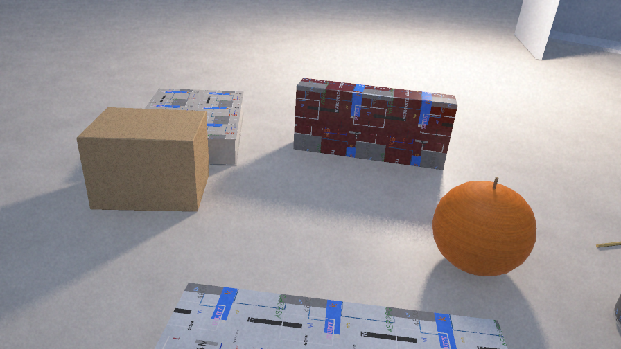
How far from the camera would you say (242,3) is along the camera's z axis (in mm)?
1811

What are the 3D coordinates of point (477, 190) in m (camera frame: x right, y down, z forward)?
(0.134, 0.013, 0.360)

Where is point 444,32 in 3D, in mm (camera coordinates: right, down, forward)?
(442, -467, 1475)

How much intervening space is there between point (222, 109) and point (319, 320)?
0.384m

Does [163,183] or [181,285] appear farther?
[163,183]

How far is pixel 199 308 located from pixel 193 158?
0.165 metres

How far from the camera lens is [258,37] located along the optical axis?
1214mm

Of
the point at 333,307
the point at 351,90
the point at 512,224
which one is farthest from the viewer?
the point at 351,90

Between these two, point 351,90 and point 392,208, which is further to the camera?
point 351,90

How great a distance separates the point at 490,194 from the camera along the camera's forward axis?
354 mm

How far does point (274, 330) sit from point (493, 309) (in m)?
0.178

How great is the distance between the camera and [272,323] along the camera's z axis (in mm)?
281

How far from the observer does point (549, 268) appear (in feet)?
1.300

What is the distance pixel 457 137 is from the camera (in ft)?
2.163

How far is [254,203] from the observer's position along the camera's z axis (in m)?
0.461

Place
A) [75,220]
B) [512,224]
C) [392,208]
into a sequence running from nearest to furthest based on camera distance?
[512,224] < [75,220] < [392,208]

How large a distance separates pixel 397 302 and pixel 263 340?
0.406ft

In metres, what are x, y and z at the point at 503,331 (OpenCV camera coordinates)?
(0.141, 0.115, 0.327)

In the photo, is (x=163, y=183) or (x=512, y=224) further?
(x=163, y=183)

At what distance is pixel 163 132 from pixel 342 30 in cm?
109.2

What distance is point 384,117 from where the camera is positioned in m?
0.542

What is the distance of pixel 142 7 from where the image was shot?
5.057ft

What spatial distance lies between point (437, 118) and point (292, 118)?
0.237 m
